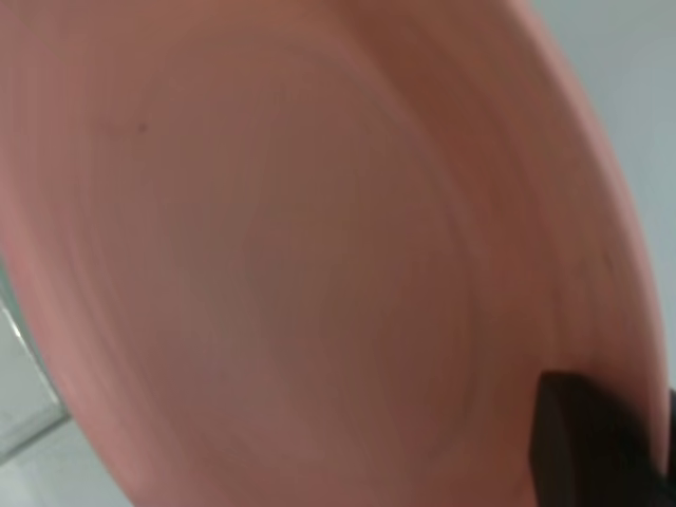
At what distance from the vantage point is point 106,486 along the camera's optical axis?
1.094ft

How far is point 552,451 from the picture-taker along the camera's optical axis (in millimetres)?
109

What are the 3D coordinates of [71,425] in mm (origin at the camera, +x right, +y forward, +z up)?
(-133, 330, -85)

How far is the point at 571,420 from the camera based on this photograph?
10.4cm

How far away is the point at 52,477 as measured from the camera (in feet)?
1.043

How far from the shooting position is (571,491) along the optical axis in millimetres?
87

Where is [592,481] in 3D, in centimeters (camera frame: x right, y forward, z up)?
(3.5, 8.8, -3.0)

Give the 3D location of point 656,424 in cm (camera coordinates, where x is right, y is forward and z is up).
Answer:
(5.3, 10.7, -2.7)

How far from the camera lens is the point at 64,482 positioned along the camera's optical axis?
321 mm

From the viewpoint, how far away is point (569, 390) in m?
0.114

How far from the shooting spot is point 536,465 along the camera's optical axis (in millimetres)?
121

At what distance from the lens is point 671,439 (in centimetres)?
10.4
